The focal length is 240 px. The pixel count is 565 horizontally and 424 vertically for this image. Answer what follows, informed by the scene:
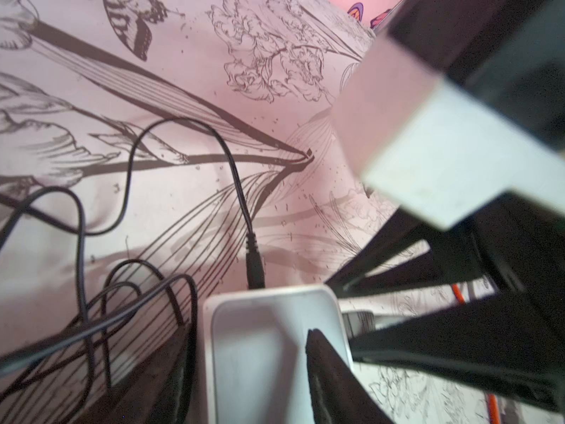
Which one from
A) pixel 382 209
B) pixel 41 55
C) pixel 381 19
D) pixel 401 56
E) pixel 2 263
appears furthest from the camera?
pixel 381 19

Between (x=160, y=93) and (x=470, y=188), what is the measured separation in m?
0.147

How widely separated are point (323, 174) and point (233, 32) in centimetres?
14.1

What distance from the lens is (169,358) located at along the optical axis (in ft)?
0.234

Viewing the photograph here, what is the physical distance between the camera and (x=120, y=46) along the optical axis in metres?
0.123

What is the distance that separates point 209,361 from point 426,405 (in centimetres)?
19.5

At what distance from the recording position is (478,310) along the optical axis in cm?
8.8

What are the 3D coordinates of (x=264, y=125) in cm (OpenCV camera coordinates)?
(-1.6, -6.4, 18.6)

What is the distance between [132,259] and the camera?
0.306 ft

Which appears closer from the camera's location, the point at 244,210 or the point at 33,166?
the point at 33,166

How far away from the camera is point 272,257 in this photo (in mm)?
145

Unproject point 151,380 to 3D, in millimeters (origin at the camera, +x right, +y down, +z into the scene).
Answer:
(-37, 44, 62)

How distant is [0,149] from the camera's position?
75 mm

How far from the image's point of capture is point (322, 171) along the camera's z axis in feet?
0.717

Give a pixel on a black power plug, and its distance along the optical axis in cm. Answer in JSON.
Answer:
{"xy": [254, 268], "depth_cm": 12.9}

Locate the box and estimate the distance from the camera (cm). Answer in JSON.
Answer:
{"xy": [246, 319], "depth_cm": 9.5}

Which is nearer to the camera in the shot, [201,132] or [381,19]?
[201,132]

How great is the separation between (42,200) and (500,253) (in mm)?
165

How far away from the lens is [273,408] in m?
0.089
